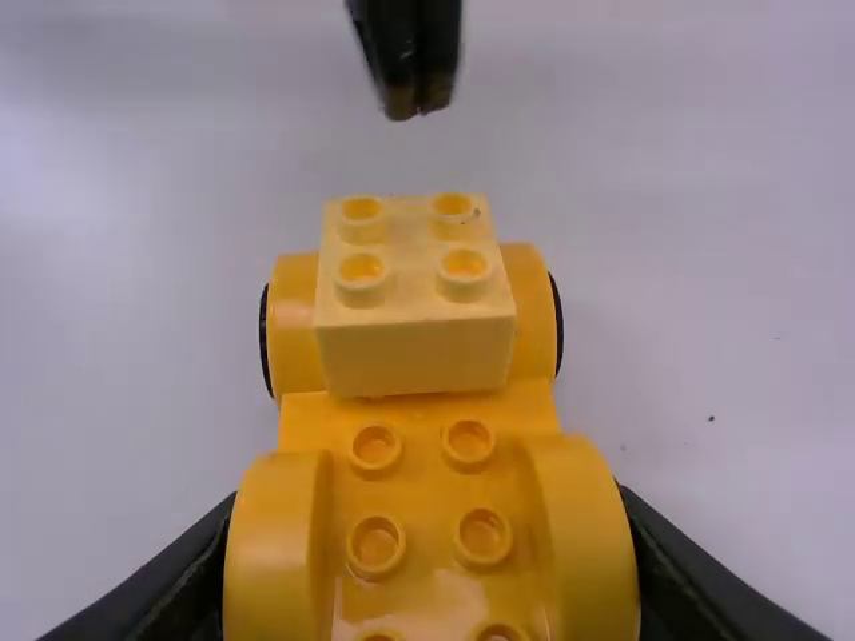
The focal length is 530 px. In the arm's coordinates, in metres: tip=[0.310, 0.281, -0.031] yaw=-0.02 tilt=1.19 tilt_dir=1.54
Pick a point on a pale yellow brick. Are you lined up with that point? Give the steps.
Pale yellow brick: pixel (416, 322)
Where the gripper would land if lowered vertically: (432, 518)
Gap right in the image ~ -0.003 m
Gap up in the image ~ 0.019 m
Image right, in the arm's axes = (cos(yaw), sin(yaw)) = (cos(-0.02), sin(-0.02)) = (1.000, -0.020)
Image up, in the arm's axes = (-sin(yaw), cos(yaw)) = (0.020, 1.000)
Move = gap right * image right + gap up * image up = -0.003 * (1.000, -0.020) + 0.019 * (0.020, 1.000) = (-0.003, 0.019) m
Target = tip + move = (0.310, 0.281) + (-0.003, 0.019) = (0.307, 0.300) m
Distance to move = sqrt((-0.003)**2 + 0.019**2) = 0.019 m
Lined up (within 0.02 m)? 0.019 < 0.02, so yes
